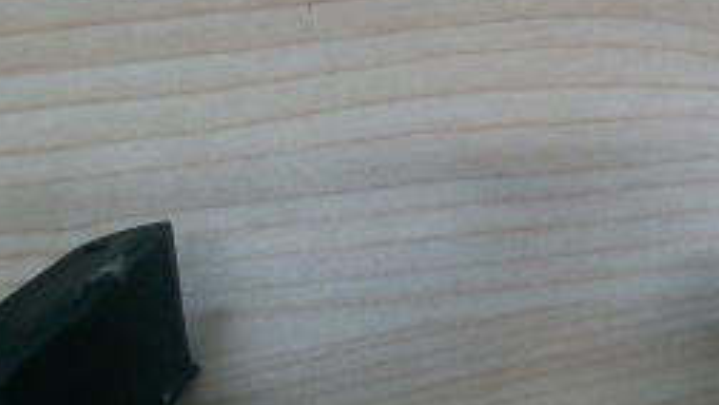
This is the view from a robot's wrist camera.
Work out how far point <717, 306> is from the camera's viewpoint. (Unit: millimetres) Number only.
98
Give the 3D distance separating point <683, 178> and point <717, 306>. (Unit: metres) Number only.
0.025
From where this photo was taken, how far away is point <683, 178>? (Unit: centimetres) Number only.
10.9
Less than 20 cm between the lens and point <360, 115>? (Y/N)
Y.
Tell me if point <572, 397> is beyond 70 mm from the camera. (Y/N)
Y.
